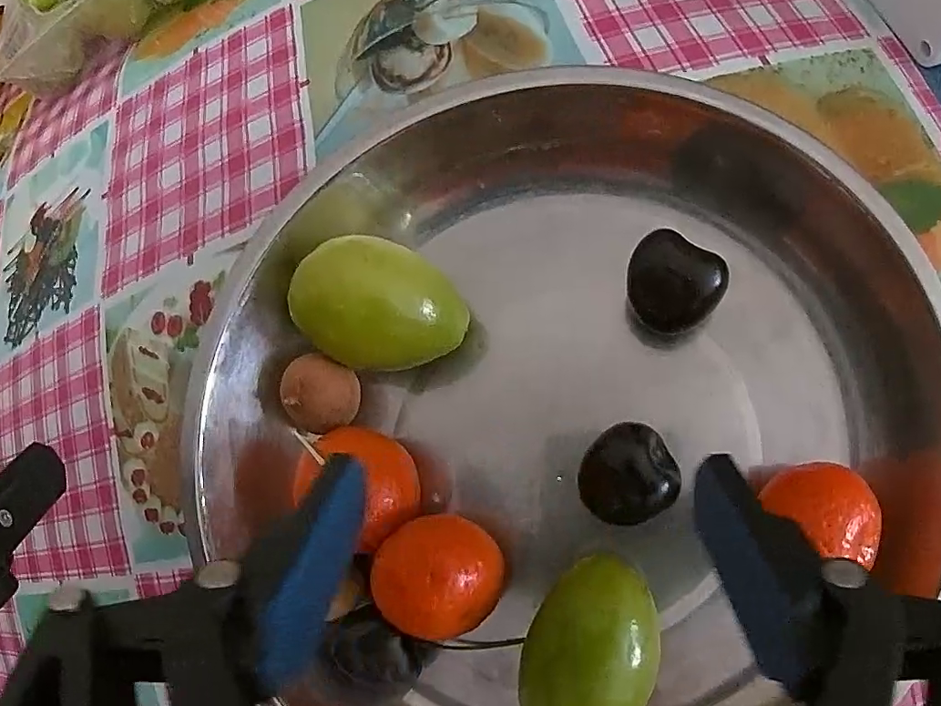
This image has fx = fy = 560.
Q: I'd like to know the width of the dark plum located at (x=627, y=470). Tell me briefly.
A: About 2.7 centimetres.
Q: Depth of the brown round fruit located at (x=318, y=388) from the viewer? Tell me briefly.
A: Depth: 16.0 centimetres.
Q: I'd like to know the distance between the brown round fruit located at (x=318, y=388) and the steel bowl located at (x=526, y=182). Tell me briefly.
A: Estimated: 9.5 centimetres.
